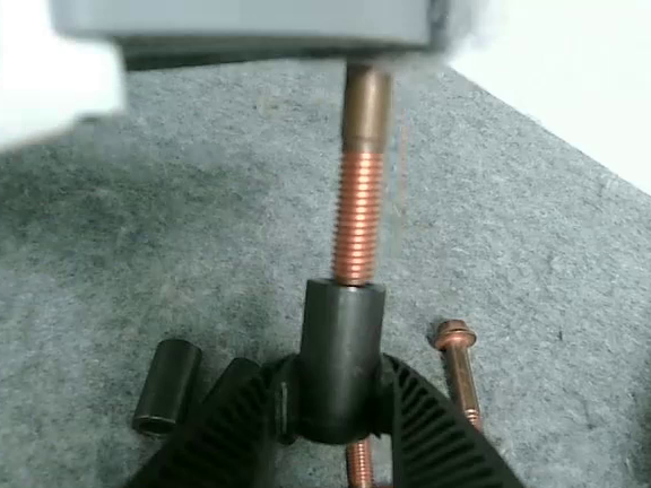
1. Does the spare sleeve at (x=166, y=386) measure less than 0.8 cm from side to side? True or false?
False.
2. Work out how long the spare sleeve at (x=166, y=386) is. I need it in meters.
About 0.036 m.
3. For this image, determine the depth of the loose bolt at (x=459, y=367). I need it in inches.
About 9.3 in.
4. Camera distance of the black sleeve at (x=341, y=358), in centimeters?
About 11.7 cm.
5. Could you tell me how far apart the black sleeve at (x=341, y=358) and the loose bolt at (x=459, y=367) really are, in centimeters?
About 13.1 cm.
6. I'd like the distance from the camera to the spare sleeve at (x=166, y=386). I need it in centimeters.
About 18.7 cm.
